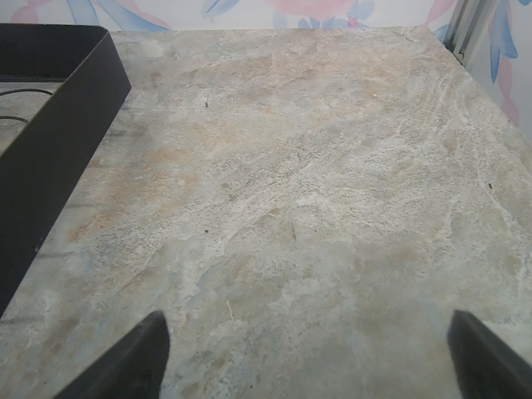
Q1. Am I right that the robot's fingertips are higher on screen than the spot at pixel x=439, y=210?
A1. No

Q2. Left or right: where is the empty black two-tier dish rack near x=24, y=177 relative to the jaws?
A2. Left

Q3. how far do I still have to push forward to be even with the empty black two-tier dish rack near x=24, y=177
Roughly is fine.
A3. Roughly 8 cm

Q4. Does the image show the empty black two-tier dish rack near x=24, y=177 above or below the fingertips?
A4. Above

